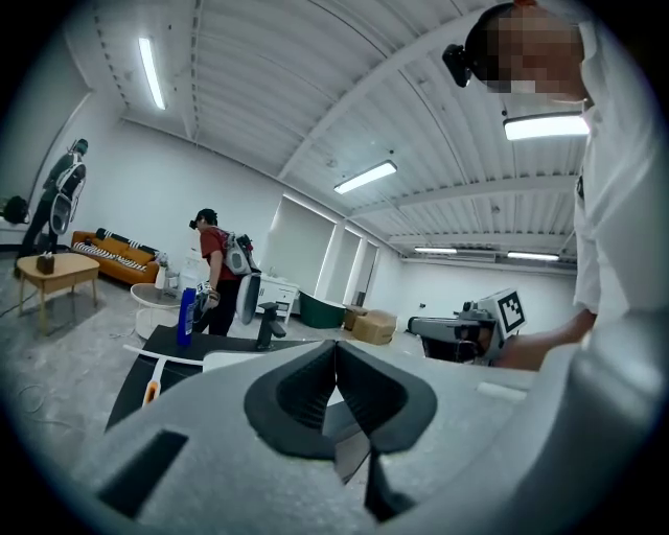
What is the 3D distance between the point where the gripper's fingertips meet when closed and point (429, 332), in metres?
0.178

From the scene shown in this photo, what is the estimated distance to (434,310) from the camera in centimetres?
461.4

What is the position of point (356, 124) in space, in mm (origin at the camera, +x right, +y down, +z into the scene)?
(280, -1692, 1555)

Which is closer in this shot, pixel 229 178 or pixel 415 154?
pixel 415 154

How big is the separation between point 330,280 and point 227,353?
3.926 m

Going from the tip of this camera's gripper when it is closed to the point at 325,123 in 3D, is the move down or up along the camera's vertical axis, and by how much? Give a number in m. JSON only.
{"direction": "up", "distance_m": 1.675}

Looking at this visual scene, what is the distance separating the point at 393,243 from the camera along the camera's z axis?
16.455ft

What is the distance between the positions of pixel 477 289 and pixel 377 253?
132.89 inches

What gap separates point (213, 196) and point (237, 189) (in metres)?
0.487

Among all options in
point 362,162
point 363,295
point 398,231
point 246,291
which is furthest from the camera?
point 363,295

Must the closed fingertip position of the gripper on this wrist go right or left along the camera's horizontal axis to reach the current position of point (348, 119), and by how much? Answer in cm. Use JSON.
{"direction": "right", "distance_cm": 16.7}

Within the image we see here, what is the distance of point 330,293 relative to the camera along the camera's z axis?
437.8 cm

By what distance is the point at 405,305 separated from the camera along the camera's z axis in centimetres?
536.8

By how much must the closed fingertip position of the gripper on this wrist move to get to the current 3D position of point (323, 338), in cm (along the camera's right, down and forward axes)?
(-21.1, 139.2, 275.3)

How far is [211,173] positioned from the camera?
2.317 m

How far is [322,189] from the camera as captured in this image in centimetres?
337.1

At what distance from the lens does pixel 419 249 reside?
4.367 metres

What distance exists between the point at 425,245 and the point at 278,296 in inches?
167.89

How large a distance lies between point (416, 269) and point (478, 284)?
83.32 inches

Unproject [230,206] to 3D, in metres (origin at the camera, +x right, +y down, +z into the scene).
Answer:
(-1.998, -1.097, 2.639)

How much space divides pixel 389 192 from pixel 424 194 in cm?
66.6

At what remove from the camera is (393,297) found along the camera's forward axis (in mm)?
5572

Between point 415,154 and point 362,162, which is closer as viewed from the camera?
point 415,154

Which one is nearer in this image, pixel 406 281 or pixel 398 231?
pixel 398 231

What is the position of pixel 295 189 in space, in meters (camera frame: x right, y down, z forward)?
(-0.849, -1.613, 3.231)

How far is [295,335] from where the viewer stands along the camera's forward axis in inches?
101.32

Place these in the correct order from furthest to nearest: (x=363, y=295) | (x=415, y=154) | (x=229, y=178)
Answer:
(x=363, y=295), (x=229, y=178), (x=415, y=154)
